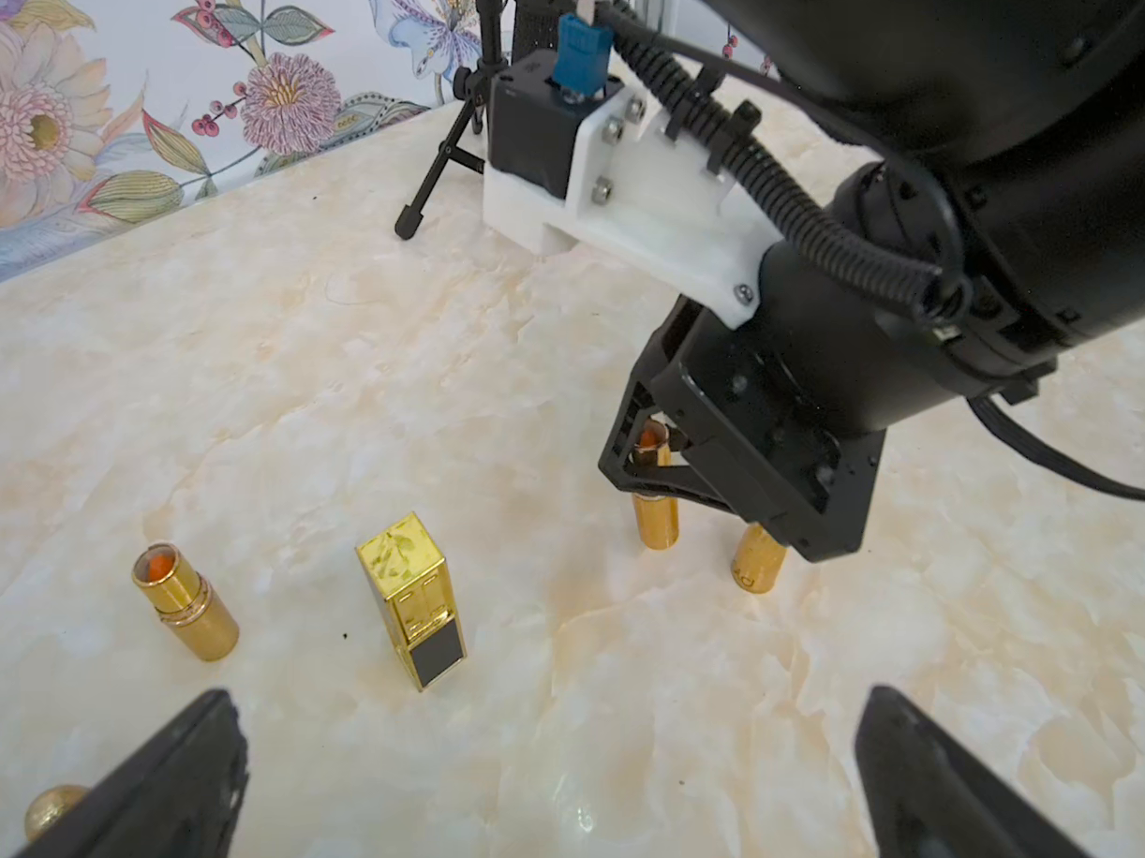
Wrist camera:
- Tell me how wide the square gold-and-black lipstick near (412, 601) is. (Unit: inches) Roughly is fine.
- 1 in
